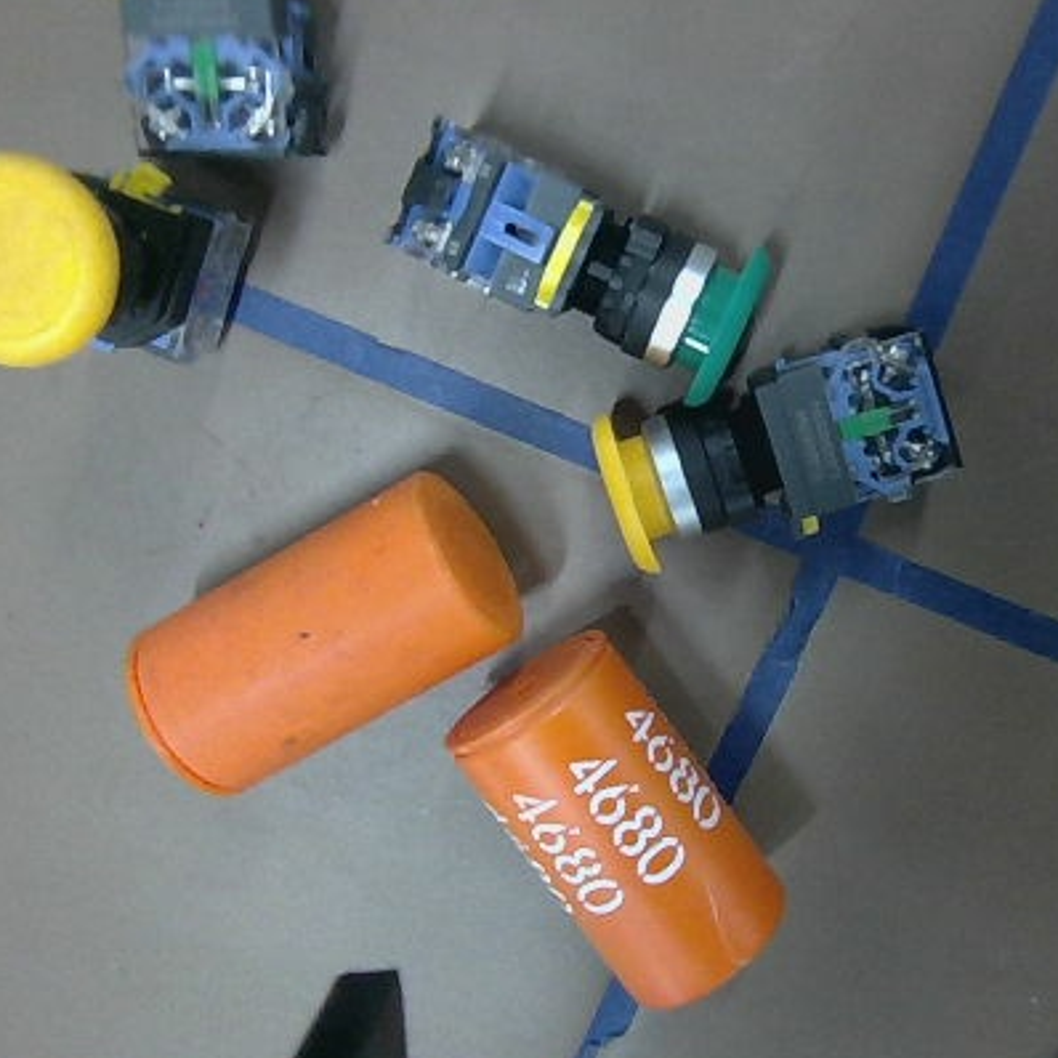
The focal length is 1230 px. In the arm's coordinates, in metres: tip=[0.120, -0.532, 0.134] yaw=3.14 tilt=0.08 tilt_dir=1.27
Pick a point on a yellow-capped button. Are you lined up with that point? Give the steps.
Yellow-capped button: pixel (9, 237)
Going straight down, the gripper lands at: (741, 658)
Offset right in the image ≈ -0.130 m
Offset up in the image ≈ 0.104 m
Image right, in the arm's axes = (cos(yaw), sin(yaw)) = (cos(3.14), sin(3.14)) = (-1.000, 0.002)
Image up, in the arm's axes = (-sin(yaw), cos(yaw)) = (-0.002, -1.000)
Move = offset right × image right + offset up × image up = -0.130 × (-1.000, 0.002) + 0.104 × (-0.002, -1.000) = (0.130, -0.104) m
Target = tip + move = (0.120, -0.532) + (0.130, -0.104) = (0.250, -0.636) m
Distance to move = √(0.130² + (-0.104)²) = 0.166 m
Lined up (within 0.02 m)? 0.166 ≥ 0.02, so no
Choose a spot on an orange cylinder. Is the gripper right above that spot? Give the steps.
Orange cylinder: pixel (575, 758)
Going straight down, the gripper lands at: (741, 658)
Offset right in the image ≈ -0.038 m
Offset up in the image ≈ -0.010 m
Image right, in the arm's axes = (cos(yaw), sin(yaw)) = (cos(3.14), sin(3.14)) = (-1.000, 0.002)
Image up, in the arm's axes = (-sin(yaw), cos(yaw)) = (-0.002, -1.000)
Move = offset right × image right + offset up × image up = -0.038 × (-1.000, 0.002) + (-0.010) × (-0.002, -1.000) = (0.038, 0.010) m
Target = tip + move = (0.120, -0.532) + (0.038, 0.010) = (0.158, -0.522) m
Distance to move = √(0.038² + 0.010²) = 0.039 m
Lined up (within 0.02 m)? 0.039 ≥ 0.02, so no
